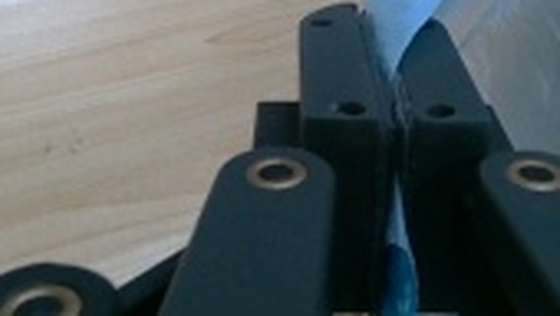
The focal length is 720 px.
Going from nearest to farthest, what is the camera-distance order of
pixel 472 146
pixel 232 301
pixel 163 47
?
pixel 232 301
pixel 472 146
pixel 163 47

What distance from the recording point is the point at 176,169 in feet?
0.865

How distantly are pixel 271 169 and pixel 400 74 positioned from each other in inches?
1.05

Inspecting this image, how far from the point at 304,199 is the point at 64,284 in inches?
0.94

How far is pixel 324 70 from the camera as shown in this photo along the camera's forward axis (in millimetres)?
97

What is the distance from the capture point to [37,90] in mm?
272

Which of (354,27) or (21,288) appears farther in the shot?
(354,27)

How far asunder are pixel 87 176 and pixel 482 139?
0.193 meters

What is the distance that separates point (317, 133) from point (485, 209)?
0.074 feet

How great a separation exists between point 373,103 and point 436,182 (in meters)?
0.012

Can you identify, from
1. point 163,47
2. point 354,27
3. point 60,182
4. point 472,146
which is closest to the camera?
point 472,146

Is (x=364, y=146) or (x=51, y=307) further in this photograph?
(x=364, y=146)

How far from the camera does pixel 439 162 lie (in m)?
0.085

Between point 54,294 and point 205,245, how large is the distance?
0.014 meters

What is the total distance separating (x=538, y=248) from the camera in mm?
65

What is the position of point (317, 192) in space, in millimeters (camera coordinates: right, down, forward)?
(4, 3, 74)

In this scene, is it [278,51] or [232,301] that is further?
[278,51]

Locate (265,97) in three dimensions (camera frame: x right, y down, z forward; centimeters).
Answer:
(-0.6, -2.5, 29.5)

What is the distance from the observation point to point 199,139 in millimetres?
274

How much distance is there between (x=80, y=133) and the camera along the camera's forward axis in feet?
0.868

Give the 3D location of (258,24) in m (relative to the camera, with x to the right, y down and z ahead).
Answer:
(-0.009, -0.061, 0.321)

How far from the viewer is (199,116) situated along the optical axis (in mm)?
281

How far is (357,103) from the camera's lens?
89mm
